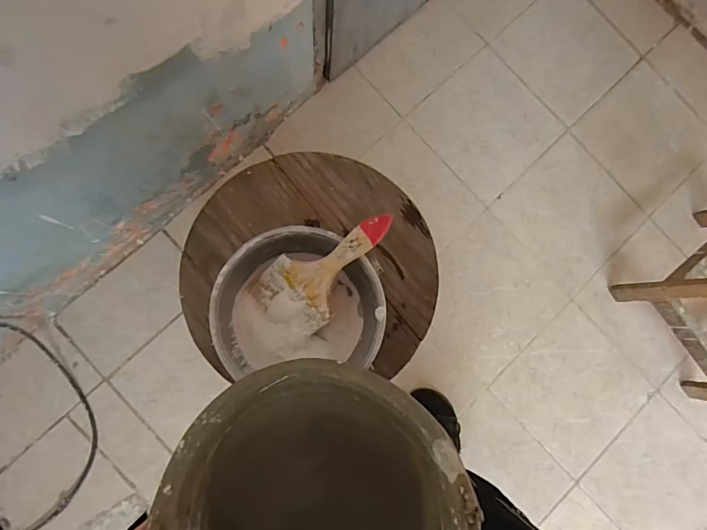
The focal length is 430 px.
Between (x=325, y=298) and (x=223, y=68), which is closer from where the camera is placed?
(x=325, y=298)

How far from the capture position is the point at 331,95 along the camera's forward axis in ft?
3.380

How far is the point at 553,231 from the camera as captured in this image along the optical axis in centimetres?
104.3

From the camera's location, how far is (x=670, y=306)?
2.974 ft

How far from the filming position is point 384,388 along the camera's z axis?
0.389m

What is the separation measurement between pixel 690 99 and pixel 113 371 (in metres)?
1.528

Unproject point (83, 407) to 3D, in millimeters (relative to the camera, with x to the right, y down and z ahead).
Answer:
(-575, 305, 917)

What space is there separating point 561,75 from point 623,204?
35.6 centimetres

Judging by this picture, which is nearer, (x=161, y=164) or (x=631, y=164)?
(x=161, y=164)

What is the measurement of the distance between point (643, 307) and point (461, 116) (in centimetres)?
63.8

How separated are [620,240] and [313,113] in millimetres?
810

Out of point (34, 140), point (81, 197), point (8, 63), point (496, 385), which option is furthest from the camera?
point (496, 385)

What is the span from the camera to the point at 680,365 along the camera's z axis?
1.025 metres

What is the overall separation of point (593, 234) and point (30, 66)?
1.097 m

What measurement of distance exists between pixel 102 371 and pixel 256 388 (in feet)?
2.388

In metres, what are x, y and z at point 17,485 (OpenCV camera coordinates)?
(-0.698, 0.459, 0.894)

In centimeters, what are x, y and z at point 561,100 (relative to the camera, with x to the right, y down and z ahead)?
(51.3, -40.7, 106.3)

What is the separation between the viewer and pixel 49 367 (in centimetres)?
90.2

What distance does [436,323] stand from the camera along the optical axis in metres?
1.017

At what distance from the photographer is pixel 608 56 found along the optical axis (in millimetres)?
1086

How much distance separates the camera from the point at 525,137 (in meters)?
1.063

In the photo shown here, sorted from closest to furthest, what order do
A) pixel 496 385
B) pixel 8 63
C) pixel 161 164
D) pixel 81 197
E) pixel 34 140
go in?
1. pixel 8 63
2. pixel 34 140
3. pixel 81 197
4. pixel 161 164
5. pixel 496 385

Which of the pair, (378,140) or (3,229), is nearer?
(3,229)
